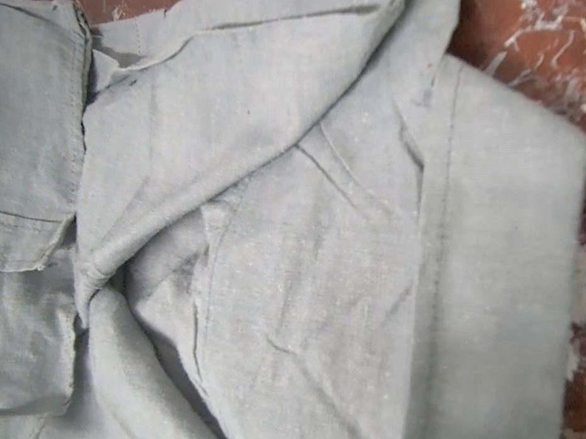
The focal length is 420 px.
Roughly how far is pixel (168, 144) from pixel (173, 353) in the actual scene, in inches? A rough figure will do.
~4 in

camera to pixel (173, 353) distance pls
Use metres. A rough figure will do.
~0.20 m

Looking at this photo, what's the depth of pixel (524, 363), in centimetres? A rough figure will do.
~10 cm

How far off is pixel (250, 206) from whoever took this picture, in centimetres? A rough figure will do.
~17 cm

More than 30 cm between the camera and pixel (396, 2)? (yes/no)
no

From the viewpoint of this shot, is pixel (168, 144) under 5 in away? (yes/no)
no

